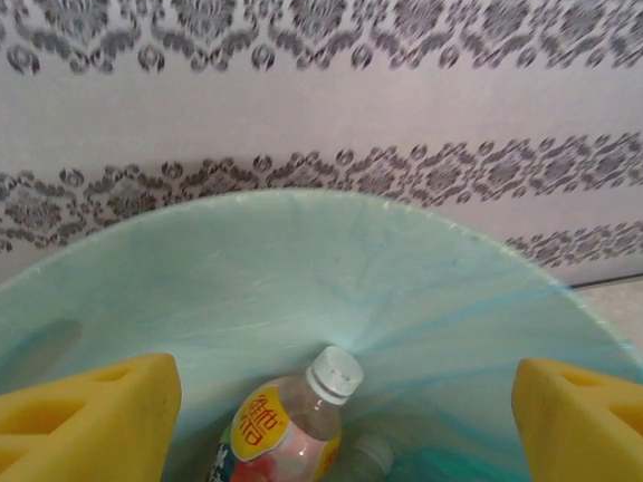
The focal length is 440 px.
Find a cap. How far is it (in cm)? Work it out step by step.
Position in the image: (334, 375)
Edge pixels: (318, 395), (351, 355)
Size in pixels = sqrt((351 - 318)**2 + (395 - 355)**2) = 52 px
Actual size ~ 3.1 cm
Depth = focal length * actual size / size in pixels = 440 * 3.1 / 52 = 26.2 cm
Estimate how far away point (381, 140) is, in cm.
31.8
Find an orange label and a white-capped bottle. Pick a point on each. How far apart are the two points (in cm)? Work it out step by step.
Orange label: at (259, 426), depth ~ 25.2 cm
White-capped bottle: at (281, 437), depth ~ 24.9 cm
Gap in the image plane ~ 1.4 cm
Depth gap = 25.2 - 24.9 = 0.3 cm
Total distance = sqrt(gap in the image plane**2 + depth gap**2) = sqrt(1.4**2 + 0.3**2) = 1.4 cm
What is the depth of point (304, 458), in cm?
24.9
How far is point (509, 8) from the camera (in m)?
0.268
